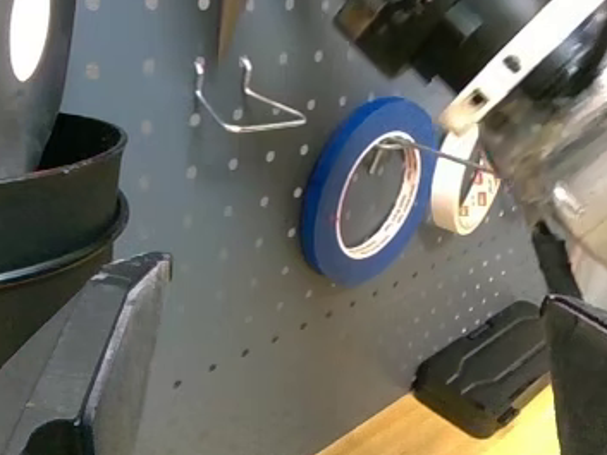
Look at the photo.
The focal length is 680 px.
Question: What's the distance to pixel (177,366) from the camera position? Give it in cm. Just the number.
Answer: 33.8

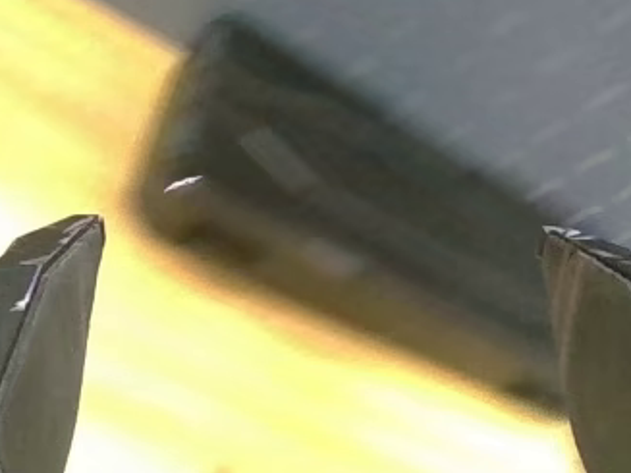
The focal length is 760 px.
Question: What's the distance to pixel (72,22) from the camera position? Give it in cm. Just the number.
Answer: 26.2

